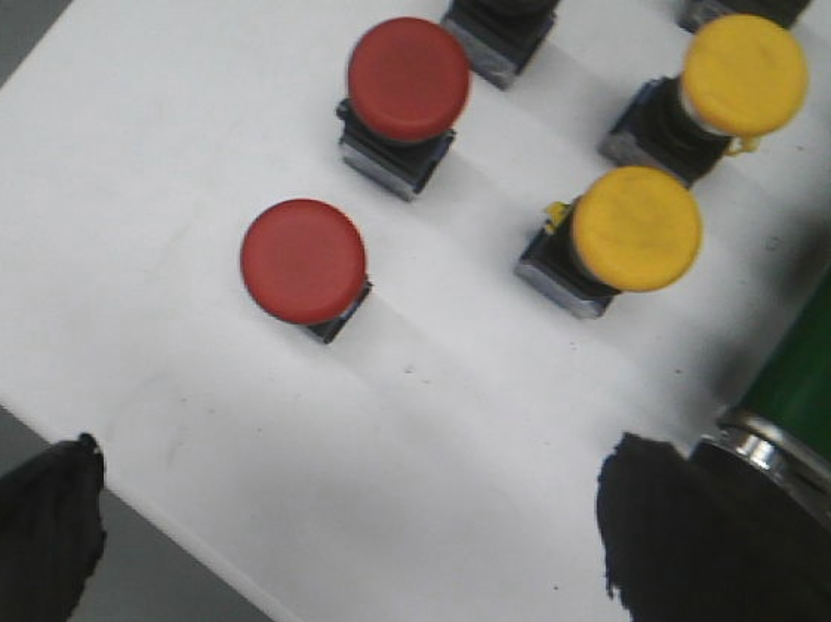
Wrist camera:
Only counting the approach direction, the red button at pixel (408, 73) is forward of the fingertip plane by 137 mm.
The yellow button at pixel (639, 222) is at a depth of 221 mm.
The lateral and vertical move bringing the gripper in line with the red button at pixel (408, 73) is 17 mm right and 66 mm up.
Compared with the jaws, the yellow button at pixel (639, 222) is off to the right.
